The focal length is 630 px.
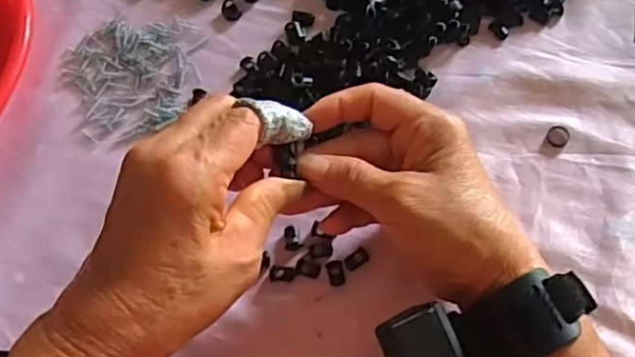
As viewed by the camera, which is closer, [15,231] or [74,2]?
[15,231]

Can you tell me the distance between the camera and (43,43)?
0.453 m

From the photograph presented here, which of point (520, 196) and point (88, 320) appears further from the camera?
point (520, 196)

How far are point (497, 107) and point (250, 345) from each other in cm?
20.7

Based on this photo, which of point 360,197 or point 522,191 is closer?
point 360,197

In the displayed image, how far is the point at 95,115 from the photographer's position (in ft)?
1.397

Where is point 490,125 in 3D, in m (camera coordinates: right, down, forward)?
(0.110, -0.034, 0.388)

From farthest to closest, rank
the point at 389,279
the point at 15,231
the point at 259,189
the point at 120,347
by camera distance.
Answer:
the point at 15,231 > the point at 389,279 > the point at 259,189 > the point at 120,347

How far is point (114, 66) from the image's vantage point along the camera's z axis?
0.439m

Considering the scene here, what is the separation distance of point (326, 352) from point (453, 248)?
10.0 cm

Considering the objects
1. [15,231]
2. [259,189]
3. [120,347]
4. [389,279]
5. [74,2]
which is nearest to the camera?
[120,347]

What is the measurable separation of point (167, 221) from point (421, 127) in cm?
13.2

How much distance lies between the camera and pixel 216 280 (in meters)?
0.278

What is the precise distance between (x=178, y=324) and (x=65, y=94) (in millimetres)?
228

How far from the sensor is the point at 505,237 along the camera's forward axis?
0.963 feet

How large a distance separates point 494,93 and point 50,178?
0.286m

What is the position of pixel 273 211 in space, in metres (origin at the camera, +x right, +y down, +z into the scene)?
(-0.021, 0.016, 0.312)

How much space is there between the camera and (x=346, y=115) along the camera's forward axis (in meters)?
0.332

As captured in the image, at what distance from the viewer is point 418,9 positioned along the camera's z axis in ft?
1.370

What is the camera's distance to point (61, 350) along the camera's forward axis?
0.264 meters

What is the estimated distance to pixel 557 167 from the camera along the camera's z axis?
37.4 centimetres

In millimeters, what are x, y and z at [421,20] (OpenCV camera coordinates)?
(71, -107, 413)

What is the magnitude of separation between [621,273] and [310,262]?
0.177 meters
